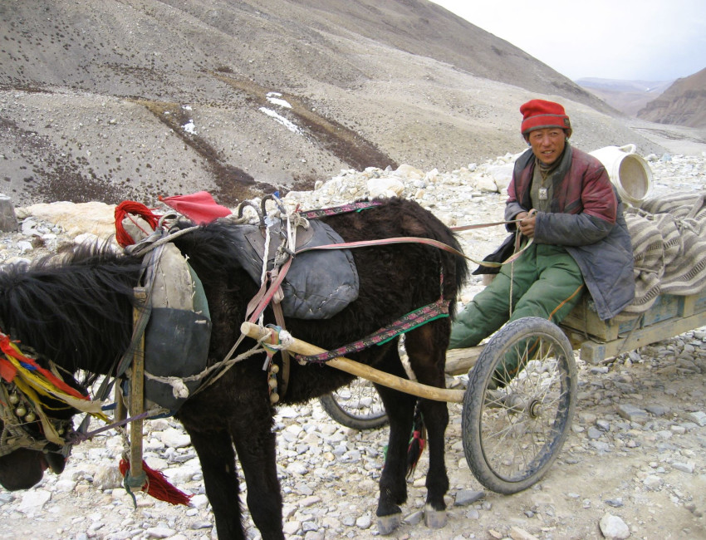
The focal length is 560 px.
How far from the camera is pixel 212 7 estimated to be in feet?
150

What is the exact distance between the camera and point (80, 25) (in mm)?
32875

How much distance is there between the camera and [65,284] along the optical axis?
2084 millimetres

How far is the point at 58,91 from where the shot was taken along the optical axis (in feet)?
87.5

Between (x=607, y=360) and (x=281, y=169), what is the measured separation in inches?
794

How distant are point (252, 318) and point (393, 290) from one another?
2.60 feet

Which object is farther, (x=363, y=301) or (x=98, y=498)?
(x=98, y=498)

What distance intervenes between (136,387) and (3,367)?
1.50 feet

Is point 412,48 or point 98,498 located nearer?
point 98,498

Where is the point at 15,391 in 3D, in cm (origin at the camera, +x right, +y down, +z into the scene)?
(-116, 42, 191)

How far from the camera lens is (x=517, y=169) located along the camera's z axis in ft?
12.2

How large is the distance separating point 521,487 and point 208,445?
68.6 inches

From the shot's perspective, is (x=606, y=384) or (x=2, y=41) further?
(x=2, y=41)

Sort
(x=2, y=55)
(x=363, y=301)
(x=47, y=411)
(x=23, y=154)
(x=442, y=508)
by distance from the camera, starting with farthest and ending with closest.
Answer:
1. (x=2, y=55)
2. (x=23, y=154)
3. (x=442, y=508)
4. (x=363, y=301)
5. (x=47, y=411)

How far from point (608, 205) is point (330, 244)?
1.74 m

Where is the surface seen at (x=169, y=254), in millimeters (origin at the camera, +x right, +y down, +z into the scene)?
(-713, -60, 2162)

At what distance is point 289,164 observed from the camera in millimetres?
24062

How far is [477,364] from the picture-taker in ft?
9.40

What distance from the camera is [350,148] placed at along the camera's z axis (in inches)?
1074

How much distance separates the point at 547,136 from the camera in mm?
3314

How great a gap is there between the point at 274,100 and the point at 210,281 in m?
30.2

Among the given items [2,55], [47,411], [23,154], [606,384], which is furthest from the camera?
[2,55]

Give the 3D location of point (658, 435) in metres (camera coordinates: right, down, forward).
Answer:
(1.95, 1.06, 3.56)
